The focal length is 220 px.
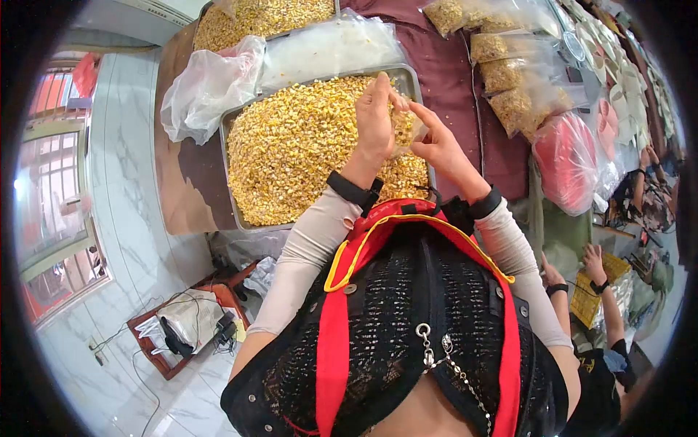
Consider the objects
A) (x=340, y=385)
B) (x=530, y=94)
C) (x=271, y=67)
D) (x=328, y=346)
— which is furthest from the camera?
(x=271, y=67)

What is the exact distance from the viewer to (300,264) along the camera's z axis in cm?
29.6

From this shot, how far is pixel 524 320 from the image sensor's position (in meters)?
0.15

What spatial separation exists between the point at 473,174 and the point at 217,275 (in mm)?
1536

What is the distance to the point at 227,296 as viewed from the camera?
1.08m

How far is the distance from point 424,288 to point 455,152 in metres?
0.20

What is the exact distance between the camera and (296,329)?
18.9 centimetres

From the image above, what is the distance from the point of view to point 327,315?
0.17m

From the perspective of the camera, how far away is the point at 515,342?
0.12m

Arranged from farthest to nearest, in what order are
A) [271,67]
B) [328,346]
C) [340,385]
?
[271,67]
[328,346]
[340,385]

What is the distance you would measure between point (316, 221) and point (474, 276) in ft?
0.71

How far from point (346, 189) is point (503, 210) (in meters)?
0.23

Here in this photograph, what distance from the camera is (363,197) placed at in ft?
1.04

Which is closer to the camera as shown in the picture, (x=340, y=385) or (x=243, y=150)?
(x=340, y=385)

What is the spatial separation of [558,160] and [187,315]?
5.403ft

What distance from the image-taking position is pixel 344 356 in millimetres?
140

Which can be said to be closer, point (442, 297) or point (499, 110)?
point (442, 297)

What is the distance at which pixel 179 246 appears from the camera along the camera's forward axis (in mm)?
1168

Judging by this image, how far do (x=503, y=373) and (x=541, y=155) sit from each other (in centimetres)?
66.1

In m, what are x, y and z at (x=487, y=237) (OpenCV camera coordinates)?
(0.200, 0.034, 0.291)

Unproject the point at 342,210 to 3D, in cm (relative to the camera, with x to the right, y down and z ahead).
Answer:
(-1.6, -0.6, 30.8)

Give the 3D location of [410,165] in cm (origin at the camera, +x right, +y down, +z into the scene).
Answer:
(14.2, -12.6, 54.5)

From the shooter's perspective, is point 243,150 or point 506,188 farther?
point 506,188
